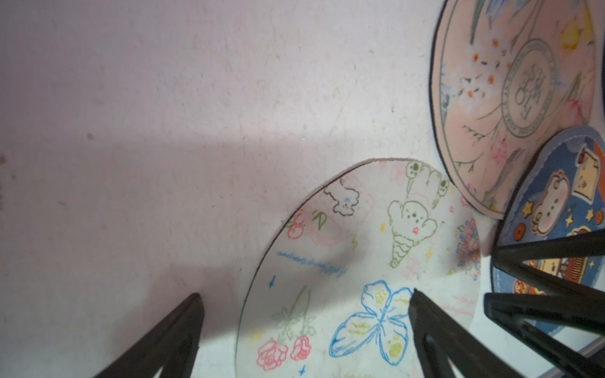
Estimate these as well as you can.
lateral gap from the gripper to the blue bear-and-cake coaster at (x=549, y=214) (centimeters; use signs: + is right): 20.4
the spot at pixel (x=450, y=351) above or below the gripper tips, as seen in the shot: below
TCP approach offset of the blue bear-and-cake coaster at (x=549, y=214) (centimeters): 8.4
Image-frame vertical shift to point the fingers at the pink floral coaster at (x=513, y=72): up
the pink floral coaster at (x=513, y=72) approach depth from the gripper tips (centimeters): 9.9
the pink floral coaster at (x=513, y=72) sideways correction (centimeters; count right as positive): 14.4
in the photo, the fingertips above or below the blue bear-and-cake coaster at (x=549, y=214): below
